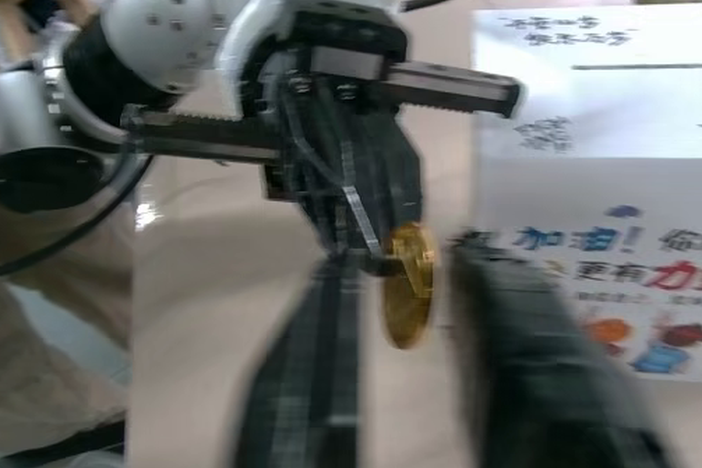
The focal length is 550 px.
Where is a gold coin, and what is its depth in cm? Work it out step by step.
Location: (409, 288)
Opposite edges: (405, 348), (411, 223)
Size in pixels = sqrt((411 - 405)^2 + (348 - 223)^2) = 125 px
Physical size ≈ 2.6 cm
Distance from the camera = focal length * physical size / size in pixels = 550 * 2.6 / 125 = 11.4 cm
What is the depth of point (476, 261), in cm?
8.6
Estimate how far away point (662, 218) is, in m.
0.22
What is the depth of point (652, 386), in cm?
28.1
